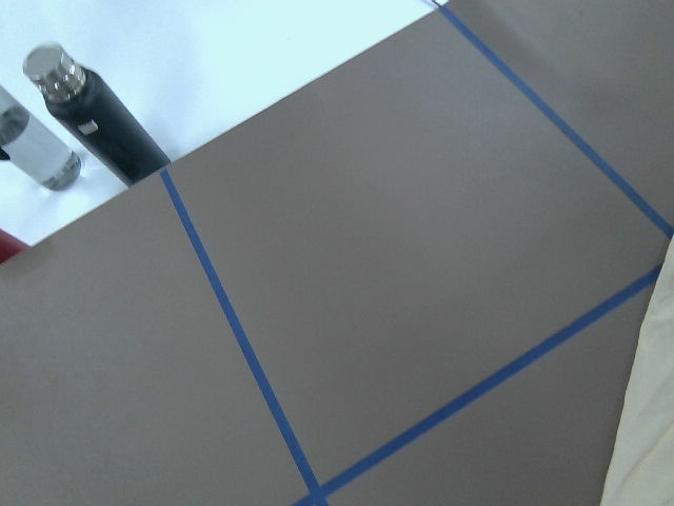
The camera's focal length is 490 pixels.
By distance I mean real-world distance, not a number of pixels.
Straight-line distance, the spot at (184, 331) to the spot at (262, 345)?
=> 3.4 in
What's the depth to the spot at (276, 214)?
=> 21.4 in
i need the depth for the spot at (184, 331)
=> 20.0 in
